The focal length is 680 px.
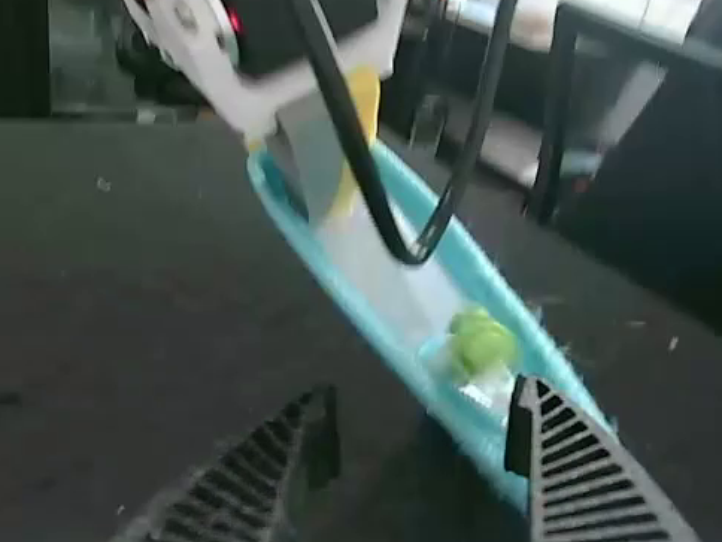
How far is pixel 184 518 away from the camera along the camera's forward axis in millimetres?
94

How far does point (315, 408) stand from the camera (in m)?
0.123

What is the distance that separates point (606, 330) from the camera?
456 millimetres

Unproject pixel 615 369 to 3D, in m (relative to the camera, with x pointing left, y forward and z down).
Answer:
(-0.160, 0.417, 0.062)

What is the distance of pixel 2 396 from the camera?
0.311m

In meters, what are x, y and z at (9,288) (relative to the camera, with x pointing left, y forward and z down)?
(0.191, 0.380, 0.010)

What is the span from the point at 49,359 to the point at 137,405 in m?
0.054

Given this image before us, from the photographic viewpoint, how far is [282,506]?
0.099 m

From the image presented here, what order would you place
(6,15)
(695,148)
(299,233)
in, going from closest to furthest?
1. (299,233)
2. (695,148)
3. (6,15)

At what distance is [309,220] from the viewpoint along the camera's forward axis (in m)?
0.208

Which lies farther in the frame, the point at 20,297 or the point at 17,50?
the point at 17,50

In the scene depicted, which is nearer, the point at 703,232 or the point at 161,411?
the point at 161,411

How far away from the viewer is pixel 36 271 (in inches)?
15.71

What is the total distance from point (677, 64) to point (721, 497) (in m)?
0.482

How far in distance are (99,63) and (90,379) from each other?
1.925 metres

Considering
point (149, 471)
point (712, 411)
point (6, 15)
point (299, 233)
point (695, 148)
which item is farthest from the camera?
point (6, 15)

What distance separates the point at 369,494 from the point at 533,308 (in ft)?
0.716

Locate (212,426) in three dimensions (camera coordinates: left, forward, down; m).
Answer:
(0.068, 0.316, 0.072)

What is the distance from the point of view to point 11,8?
1.435 m

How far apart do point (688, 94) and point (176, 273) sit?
1.735 ft

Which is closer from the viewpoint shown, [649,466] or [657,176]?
[649,466]

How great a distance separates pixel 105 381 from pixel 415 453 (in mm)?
152

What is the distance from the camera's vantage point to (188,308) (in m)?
0.393
